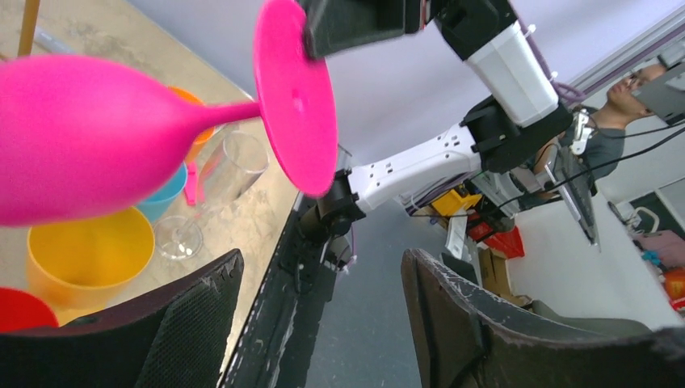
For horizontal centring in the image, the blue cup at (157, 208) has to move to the right.
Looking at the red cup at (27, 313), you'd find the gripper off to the right in this shot.
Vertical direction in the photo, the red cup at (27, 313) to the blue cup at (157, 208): up.
